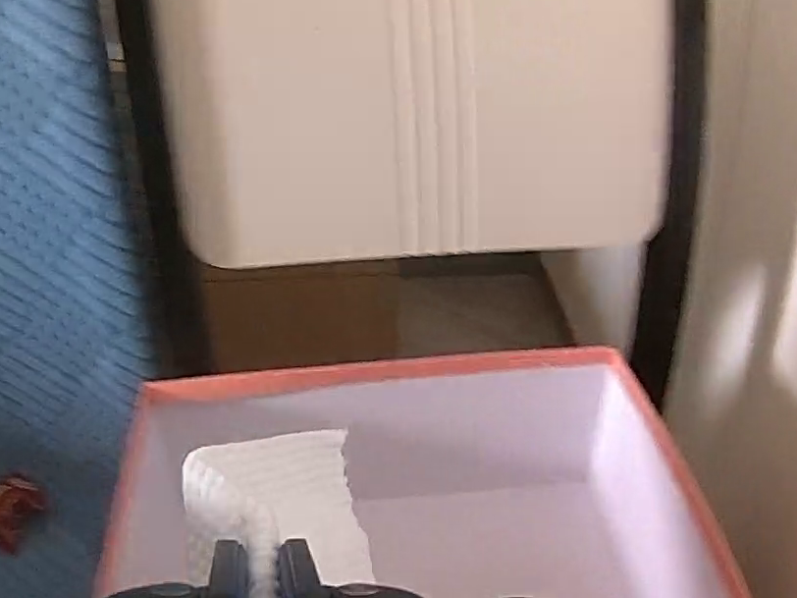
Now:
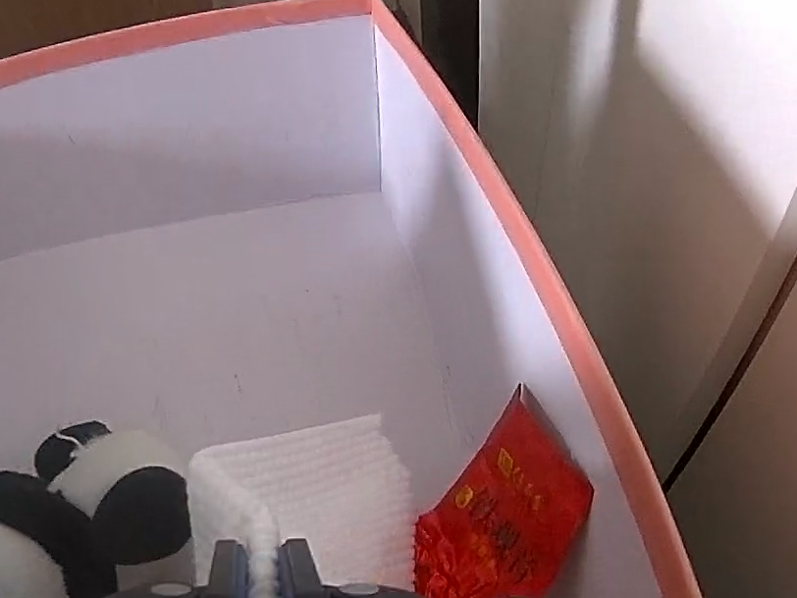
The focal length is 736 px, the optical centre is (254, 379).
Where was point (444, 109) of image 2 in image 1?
[668, 460]
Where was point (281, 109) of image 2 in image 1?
[532, 422]
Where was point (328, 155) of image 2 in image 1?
[554, 454]
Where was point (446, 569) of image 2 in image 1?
out of view
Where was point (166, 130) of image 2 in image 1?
[448, 430]
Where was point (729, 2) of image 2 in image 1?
out of view
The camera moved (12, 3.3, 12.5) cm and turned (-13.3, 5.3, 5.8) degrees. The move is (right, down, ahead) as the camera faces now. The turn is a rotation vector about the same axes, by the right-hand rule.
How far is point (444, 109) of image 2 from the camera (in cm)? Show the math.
Match in image 1: (668, 460)
Lens distortion: too large to triangulate
Depth ≈ 23.9 cm
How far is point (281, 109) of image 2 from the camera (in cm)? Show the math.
Match in image 1: (532, 422)
Lens distortion: too large to triangulate
Depth ≈ 33.2 cm
